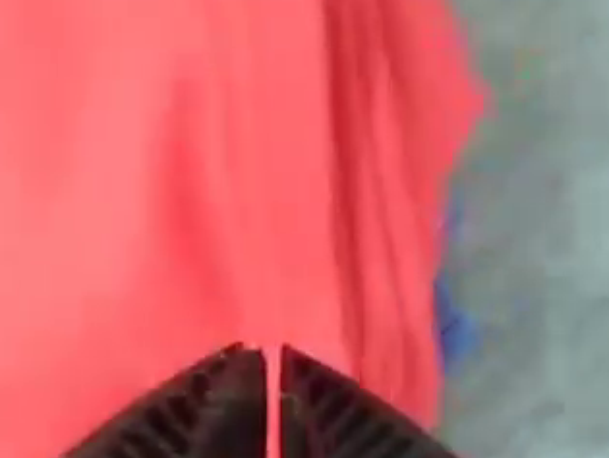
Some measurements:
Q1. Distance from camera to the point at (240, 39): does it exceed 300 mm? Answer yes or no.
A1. no

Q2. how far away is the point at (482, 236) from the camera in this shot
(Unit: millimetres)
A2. 182 mm

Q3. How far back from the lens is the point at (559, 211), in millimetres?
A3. 181 mm

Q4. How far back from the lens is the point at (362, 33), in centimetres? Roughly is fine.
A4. 17 cm

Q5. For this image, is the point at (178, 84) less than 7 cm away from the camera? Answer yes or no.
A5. no

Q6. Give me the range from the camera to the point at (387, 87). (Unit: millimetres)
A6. 171 mm

